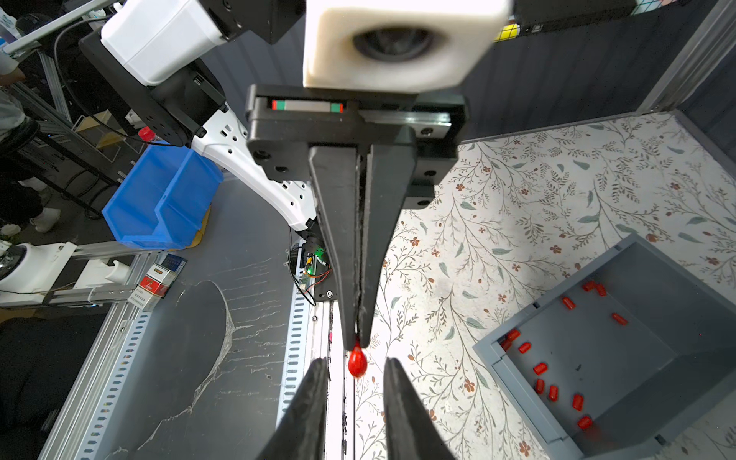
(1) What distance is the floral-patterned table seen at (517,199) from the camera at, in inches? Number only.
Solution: 21.1
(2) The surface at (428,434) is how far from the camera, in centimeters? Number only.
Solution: 6.2
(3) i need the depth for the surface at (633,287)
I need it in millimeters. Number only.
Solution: 377
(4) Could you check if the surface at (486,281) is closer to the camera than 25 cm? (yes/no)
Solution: No
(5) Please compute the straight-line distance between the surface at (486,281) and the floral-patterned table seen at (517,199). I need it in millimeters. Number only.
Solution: 190
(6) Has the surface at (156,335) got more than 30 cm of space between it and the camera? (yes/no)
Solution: Yes
